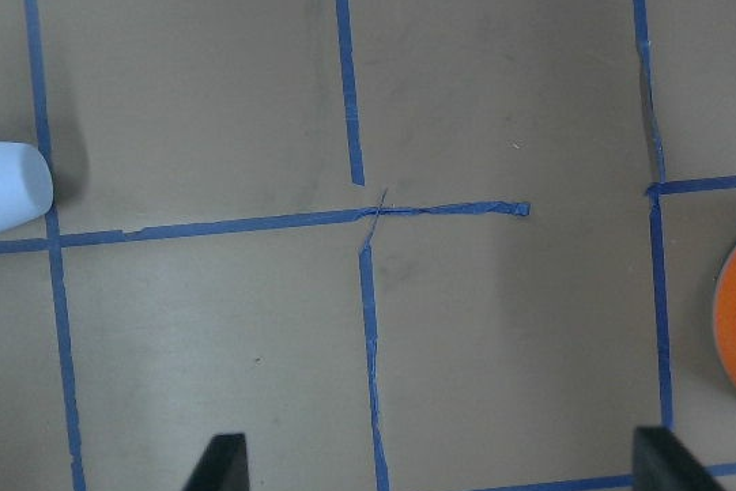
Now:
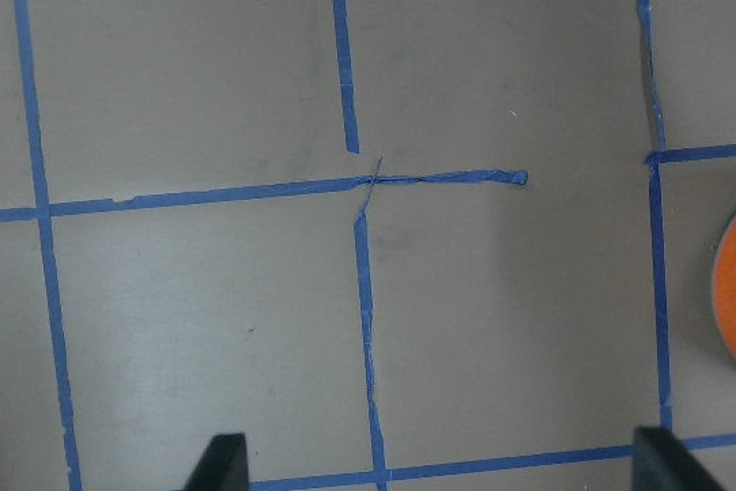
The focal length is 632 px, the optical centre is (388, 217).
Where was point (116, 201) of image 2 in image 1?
[125, 233]
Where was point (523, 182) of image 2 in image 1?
[525, 214]
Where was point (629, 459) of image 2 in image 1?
[632, 488]
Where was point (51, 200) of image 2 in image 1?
[61, 231]
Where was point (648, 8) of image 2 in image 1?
[647, 43]
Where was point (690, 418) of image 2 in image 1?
[693, 447]
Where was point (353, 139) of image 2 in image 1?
[358, 171]
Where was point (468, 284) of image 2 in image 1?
[472, 314]
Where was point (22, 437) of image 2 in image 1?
[30, 465]
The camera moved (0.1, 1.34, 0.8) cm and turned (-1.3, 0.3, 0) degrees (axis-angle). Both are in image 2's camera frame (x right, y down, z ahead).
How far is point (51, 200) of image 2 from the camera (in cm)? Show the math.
Match in image 1: (61, 231)
Lens distortion: small
Without the rotation = (61, 231) rotated by (1.3, -0.3, 0) degrees = (57, 217)
Disparity in y = 217 - 200 = 17 px
Pixels from centre = 217 - 217 = 0 px
Depth = (focal length * move down - pixels from centre * move ahead) / disparity = (632 * 1.34 - 0 * 0.8) / 17 = (846.88 - 0) / 17 = 846.88 / 17 = 49.8 cm
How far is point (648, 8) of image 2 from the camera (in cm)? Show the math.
Match in image 1: (647, 43)
Lens distortion: small
Without the rotation = (647, 43) rotated by (1.3, -0.3, 0) degrees = (645, 28)
Disparity in y = 28 - 8 = 20 px
Pixels from centre = 28 - 217 = -189 px
Depth = (focal length * move down - pixels from centre * move ahead) / disparity = (632 * 1.34 - (-189) * 0.8) / 20 = (846.88 - (-151.2)) / 20 = 998.08 / 20 = 49.9 cm
